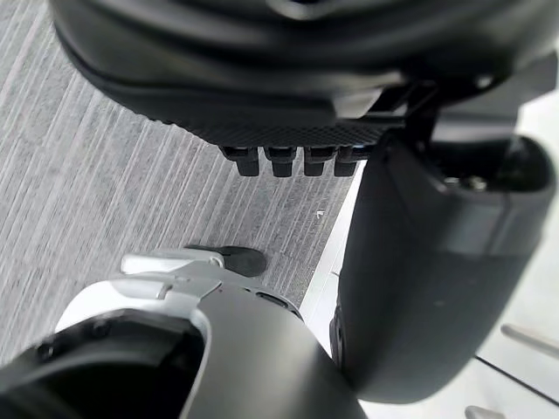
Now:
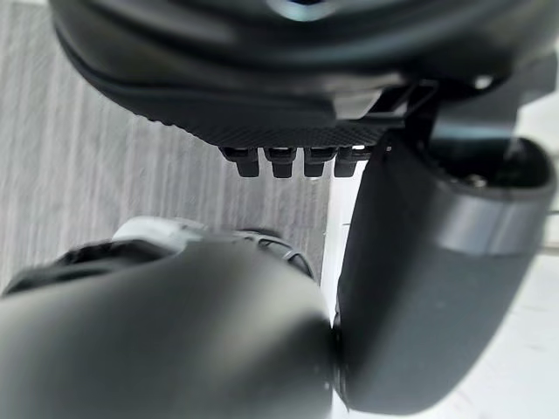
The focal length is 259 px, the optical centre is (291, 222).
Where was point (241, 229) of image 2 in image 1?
[230, 243]
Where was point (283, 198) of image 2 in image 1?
[283, 225]
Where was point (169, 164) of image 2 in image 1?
[180, 162]
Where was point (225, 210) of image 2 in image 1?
[222, 222]
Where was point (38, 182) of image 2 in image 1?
[47, 145]
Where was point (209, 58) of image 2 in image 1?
on the gripper
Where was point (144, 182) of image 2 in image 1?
[149, 173]
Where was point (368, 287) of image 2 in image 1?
on the gripper
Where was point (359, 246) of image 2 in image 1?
on the gripper
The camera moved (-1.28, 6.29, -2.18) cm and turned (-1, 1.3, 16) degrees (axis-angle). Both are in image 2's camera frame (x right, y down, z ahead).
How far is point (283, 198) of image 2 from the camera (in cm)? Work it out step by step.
Same point in image 1: (283, 225)
Lens distortion: small
Without the rotation = (283, 225) rotated by (1, -1.3, -16) degrees = (278, 223)
Parallax in y = 223 - 198 = 25 px
Pixels from centre = 223 - 222 = 1 px
Depth = (focal length * move down - pixels from centre * move ahead) / parallax = (259 * 6.29 - 1 * (-2.18)) / 25 = (1629.11 - (-2.18)) / 25 = 1631.29 / 25 = 65.3 cm
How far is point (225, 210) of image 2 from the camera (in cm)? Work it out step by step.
Same point in image 1: (222, 222)
Lens distortion: small
Without the rotation = (222, 222) rotated by (1, -1.3, -16) degrees = (218, 237)
Parallax in y = 237 - 210 = 27 px
Pixels from centre = 237 - 222 = 15 px
Depth = (focal length * move down - pixels from centre * move ahead) / parallax = (259 * 6.29 - 15 * (-2.18)) / 27 = (1629.11 - (-32.7)) / 27 = 1661.81 / 27 = 61.5 cm
